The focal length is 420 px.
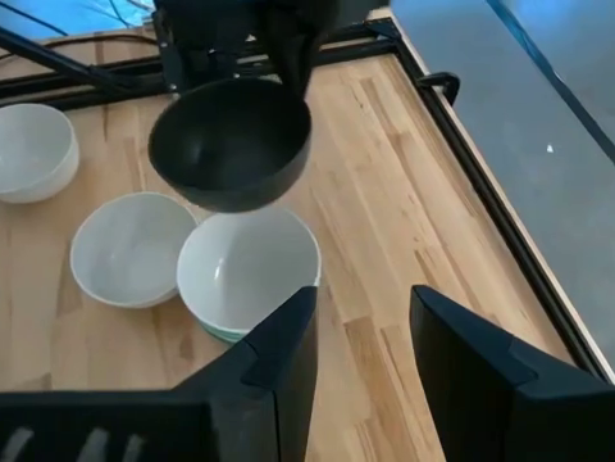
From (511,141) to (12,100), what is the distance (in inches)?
72.23

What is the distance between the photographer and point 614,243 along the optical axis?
1623mm

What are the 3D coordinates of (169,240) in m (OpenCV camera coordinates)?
(-0.188, 0.013, 0.580)

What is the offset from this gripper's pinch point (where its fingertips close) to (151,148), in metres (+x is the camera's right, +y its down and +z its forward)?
(-0.154, -0.092, 0.269)

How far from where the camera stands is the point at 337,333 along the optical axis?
549 mm

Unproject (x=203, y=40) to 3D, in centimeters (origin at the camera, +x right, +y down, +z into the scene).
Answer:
(-7.9, -14.5, 32.1)

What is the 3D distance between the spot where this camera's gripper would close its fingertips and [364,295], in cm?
47.5

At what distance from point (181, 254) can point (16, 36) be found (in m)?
0.448

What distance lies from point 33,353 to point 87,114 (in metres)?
0.388

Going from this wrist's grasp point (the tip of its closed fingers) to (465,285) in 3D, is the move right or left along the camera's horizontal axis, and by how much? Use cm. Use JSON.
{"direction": "right", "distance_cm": 21.0}

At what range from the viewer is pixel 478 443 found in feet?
0.220

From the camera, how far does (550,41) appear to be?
2187 millimetres

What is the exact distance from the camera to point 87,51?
2.535ft

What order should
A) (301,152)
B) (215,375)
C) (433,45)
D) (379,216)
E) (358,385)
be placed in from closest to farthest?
(215,375) → (301,152) → (358,385) → (379,216) → (433,45)

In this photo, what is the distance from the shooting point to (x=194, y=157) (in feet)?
1.351

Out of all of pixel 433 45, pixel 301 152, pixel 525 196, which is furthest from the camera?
pixel 433 45

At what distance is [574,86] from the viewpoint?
2.031 meters

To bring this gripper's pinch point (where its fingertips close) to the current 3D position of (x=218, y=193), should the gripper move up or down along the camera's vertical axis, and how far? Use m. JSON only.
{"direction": "up", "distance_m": 0.050}

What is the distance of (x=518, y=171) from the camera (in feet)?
5.832

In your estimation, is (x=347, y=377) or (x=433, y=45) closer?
(x=347, y=377)

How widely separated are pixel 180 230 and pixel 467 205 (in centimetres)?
43.2

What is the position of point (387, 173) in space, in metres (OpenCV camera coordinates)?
(0.130, -0.092, 0.672)

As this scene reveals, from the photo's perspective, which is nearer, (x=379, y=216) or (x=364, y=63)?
(x=379, y=216)

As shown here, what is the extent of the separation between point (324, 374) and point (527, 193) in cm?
154.6

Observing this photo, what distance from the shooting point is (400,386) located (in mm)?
518

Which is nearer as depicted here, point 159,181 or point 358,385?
point 358,385

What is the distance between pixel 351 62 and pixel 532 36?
76.98 inches
